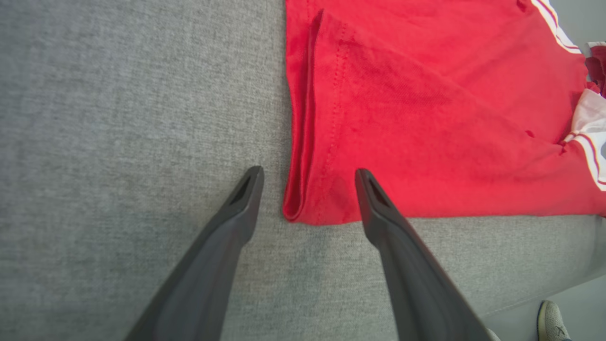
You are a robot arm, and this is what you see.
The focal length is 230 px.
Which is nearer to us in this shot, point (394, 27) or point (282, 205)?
point (282, 205)
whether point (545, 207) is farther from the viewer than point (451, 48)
yes
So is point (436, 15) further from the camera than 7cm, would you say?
yes
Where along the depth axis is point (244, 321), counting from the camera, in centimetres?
9.8cm
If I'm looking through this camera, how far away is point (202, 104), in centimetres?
9.3cm
